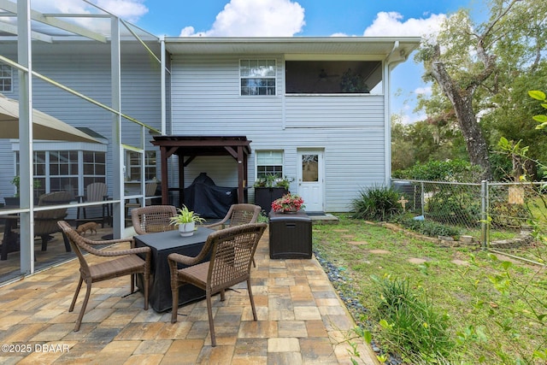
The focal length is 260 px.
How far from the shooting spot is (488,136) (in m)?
13.9

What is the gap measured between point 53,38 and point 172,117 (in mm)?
3653

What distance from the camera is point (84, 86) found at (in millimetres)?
4516

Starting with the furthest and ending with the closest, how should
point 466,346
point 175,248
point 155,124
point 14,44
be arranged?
point 155,124 → point 14,44 → point 175,248 → point 466,346

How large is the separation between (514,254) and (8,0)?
8090mm

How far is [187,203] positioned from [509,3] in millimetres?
14465

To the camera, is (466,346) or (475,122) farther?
(475,122)

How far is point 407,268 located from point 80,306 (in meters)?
3.82

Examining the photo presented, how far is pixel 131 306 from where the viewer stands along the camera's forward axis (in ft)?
8.24

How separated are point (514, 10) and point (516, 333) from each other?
15.0 m

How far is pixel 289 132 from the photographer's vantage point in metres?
7.76

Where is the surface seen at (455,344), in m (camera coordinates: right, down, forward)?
(1.21, 1.08, 1.72)

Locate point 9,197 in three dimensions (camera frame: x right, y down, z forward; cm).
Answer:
(-333, 18, 324)

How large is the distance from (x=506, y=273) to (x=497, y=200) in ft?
14.3

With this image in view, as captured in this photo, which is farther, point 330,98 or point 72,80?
point 330,98

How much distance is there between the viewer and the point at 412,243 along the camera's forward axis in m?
4.81

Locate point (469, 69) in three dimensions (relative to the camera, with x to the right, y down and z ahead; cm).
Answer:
(974, -560, 1277)

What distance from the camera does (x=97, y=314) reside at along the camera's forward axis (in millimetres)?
2346

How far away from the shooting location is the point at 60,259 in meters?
3.83

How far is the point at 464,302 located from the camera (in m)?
2.57

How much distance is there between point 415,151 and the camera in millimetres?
20906

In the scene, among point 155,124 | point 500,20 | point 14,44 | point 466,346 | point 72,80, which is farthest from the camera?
point 500,20

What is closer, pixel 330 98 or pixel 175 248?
pixel 175 248
